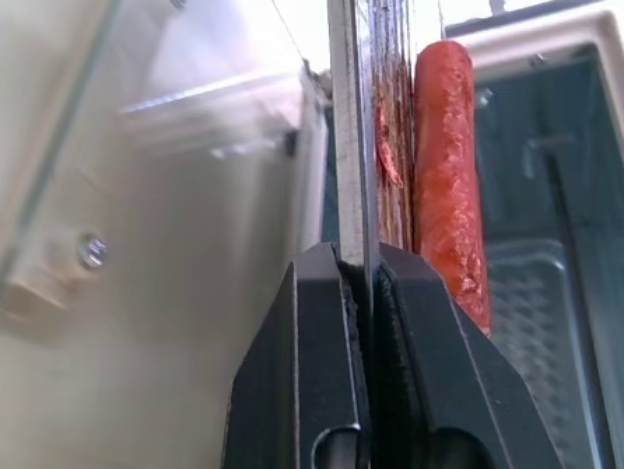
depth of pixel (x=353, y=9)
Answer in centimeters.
8.5 cm, roughly.
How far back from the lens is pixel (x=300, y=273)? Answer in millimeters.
Its depth is about 77 mm.
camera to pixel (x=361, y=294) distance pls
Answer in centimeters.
I'd say 7.7 cm.
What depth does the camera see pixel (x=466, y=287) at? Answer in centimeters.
Pixel (x=466, y=287) sits about 11.8 cm away.
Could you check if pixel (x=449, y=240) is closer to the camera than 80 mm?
No
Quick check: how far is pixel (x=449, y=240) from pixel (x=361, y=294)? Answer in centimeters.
They're about 5.0 cm apart.
